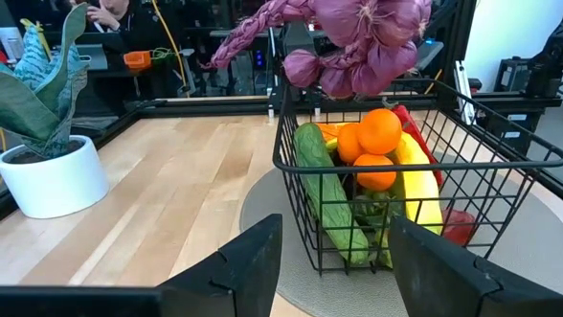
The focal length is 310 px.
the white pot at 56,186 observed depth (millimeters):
367
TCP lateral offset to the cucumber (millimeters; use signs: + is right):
-8
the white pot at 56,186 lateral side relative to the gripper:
left
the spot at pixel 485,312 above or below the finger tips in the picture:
below
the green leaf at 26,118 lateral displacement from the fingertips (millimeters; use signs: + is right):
-320
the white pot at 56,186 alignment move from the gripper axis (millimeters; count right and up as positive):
-315, -82
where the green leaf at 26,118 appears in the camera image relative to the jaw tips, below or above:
above
